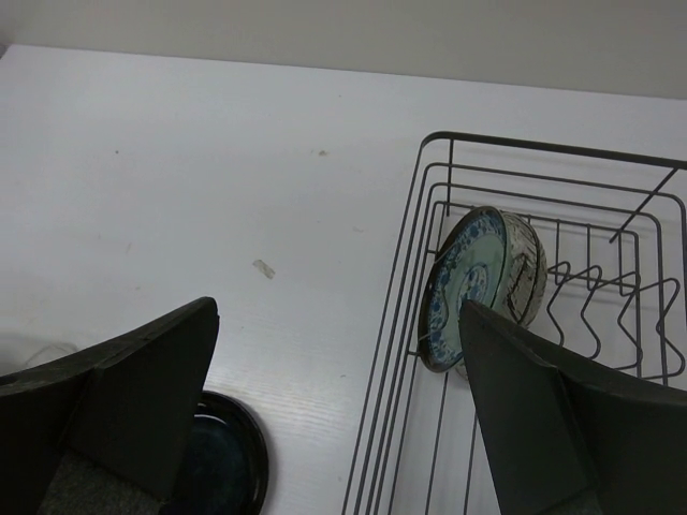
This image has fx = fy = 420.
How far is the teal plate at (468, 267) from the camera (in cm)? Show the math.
True size ≈ 14.6 cm
Edges: (437, 371), (491, 207)
Size in the image = √((491 - 437)² + (371 - 207)²) = 173 px
Distance = focal length · true size / size in the image = 420 · 14.6 / 173 = 35.4 cm
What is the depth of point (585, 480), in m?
0.069
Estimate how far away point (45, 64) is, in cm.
65.8
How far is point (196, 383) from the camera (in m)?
0.130
